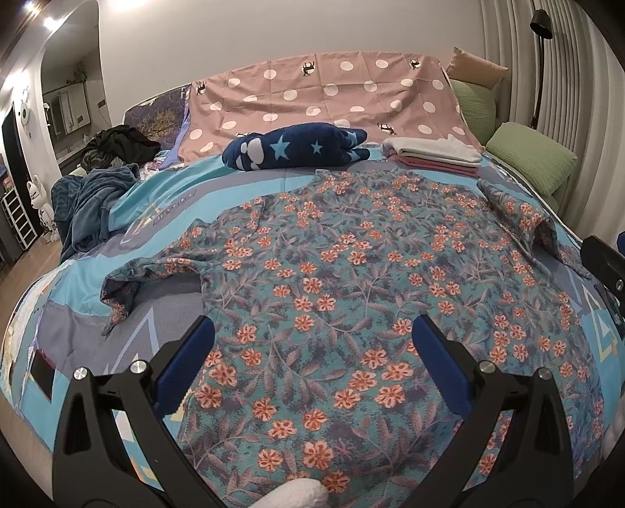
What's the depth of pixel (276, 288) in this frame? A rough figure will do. Around 0.24 meters.
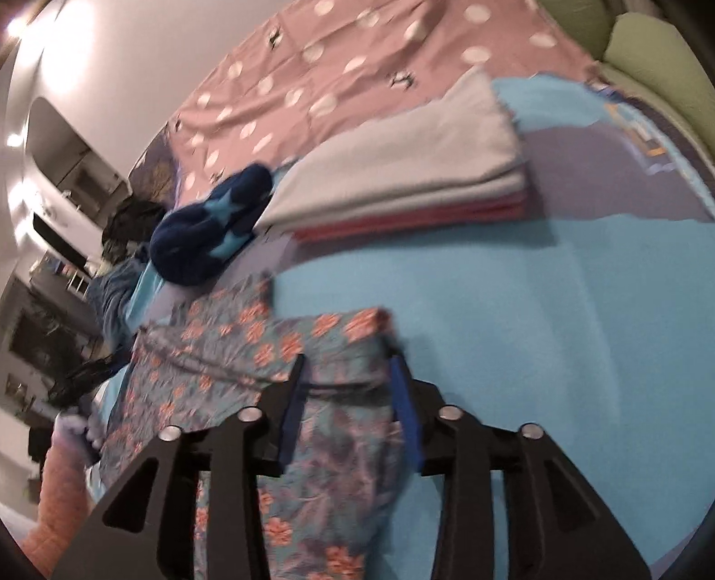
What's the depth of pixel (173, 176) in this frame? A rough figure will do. Around 1.01 meters.
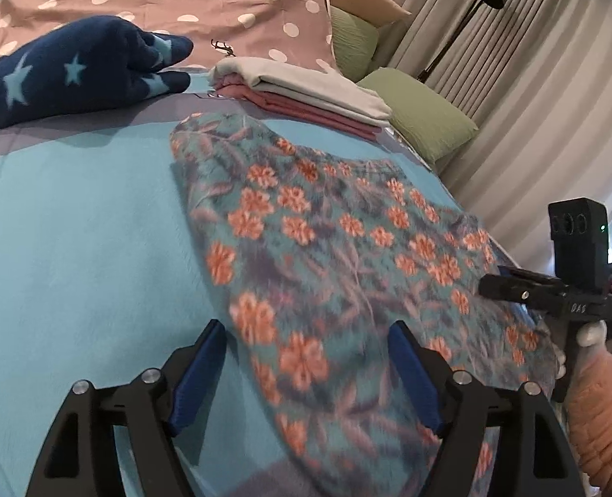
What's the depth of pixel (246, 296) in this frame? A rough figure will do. Around 0.10 meters.
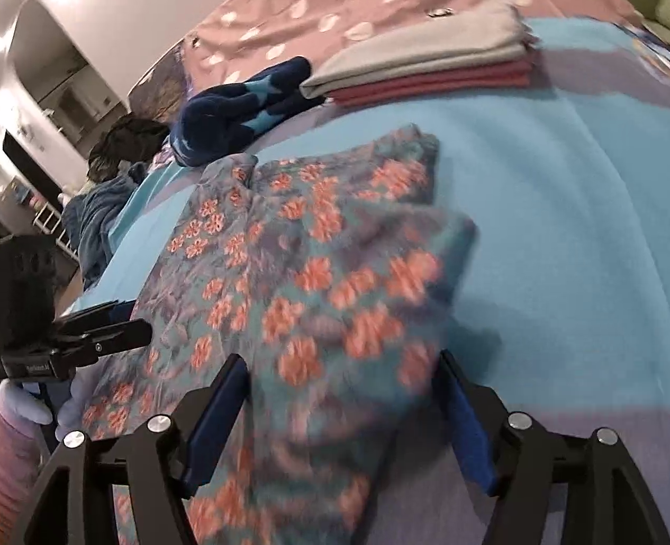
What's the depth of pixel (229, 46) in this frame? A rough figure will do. Around 0.93 meters.
